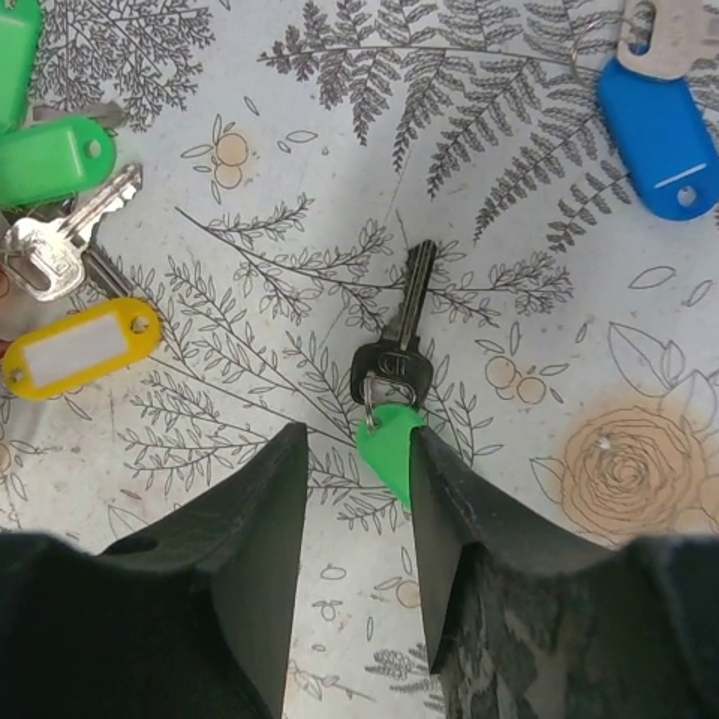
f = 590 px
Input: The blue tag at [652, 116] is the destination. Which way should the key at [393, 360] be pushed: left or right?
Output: right
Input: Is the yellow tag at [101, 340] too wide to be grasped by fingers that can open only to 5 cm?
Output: No
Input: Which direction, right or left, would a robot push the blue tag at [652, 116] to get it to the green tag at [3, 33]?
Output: left
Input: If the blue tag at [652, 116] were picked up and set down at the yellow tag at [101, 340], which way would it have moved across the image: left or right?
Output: left
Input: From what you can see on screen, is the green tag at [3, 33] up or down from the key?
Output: up
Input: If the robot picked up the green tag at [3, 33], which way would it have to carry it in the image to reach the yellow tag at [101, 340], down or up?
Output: down
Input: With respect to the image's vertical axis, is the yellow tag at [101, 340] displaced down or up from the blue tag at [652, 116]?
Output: down
